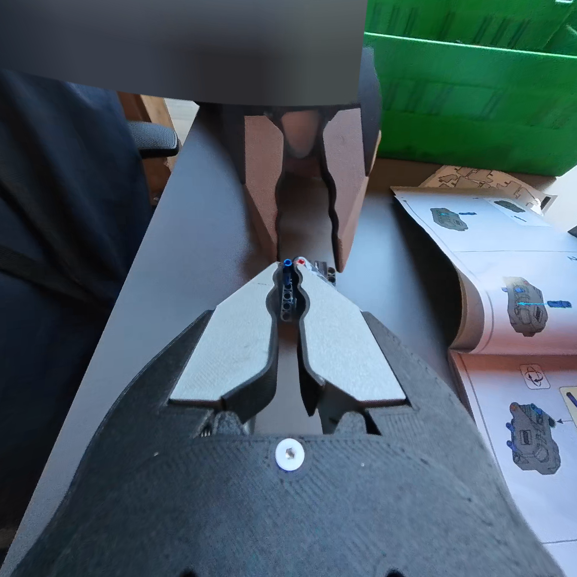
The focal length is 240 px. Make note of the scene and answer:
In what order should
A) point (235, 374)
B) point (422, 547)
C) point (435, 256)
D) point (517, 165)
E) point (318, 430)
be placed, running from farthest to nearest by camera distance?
point (517, 165) > point (435, 256) > point (318, 430) > point (235, 374) > point (422, 547)

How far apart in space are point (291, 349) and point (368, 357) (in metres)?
0.100

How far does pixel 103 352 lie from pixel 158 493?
158mm

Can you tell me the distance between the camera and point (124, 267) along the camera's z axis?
0.784 ft

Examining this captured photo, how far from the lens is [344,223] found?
0.518 ft

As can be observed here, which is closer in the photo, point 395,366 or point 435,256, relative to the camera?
point 395,366

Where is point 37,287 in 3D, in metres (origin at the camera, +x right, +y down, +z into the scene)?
(-0.177, -0.001, 0.171)

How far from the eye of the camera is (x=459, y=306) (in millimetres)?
194

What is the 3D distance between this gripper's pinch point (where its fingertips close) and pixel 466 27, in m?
0.431

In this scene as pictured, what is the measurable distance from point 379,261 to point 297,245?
0.241 feet

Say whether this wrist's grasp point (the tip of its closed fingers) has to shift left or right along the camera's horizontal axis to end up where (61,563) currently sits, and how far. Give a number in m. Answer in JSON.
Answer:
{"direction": "left", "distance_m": 0.034}

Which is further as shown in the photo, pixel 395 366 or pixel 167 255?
pixel 167 255

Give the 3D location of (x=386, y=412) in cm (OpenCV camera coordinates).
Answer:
(2.5, 3.2, 6.2)

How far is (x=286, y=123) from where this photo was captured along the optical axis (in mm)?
172

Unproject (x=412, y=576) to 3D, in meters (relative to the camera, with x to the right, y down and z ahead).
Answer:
(0.019, 0.043, 0.036)

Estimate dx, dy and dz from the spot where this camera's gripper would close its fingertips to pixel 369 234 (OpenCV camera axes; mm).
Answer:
(76, -36, 74)

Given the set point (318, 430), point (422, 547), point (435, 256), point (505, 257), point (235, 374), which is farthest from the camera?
point (435, 256)

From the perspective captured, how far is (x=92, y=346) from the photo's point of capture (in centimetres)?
20.6

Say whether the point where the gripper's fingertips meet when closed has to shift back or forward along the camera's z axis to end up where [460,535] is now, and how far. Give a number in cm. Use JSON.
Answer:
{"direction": "back", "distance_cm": 11.3}

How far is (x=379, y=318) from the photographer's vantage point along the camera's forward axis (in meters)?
0.186

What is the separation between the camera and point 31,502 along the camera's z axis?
127 mm

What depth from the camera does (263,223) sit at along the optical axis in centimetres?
16.1

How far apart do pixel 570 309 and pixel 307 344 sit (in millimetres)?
184

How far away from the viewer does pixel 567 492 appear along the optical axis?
5.44 inches

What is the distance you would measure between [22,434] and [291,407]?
18.6 cm

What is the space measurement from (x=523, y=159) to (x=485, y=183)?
0.044m

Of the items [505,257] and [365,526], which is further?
[505,257]
